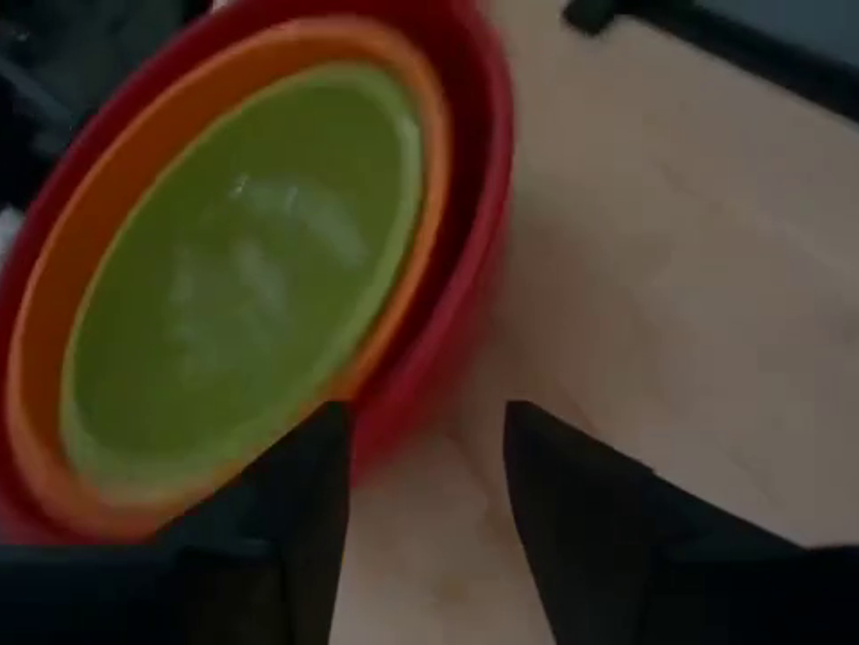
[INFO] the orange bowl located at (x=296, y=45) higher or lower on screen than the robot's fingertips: higher
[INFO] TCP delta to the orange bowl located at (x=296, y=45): left 47 millimeters, up 82 millimeters and forward 151 millimeters
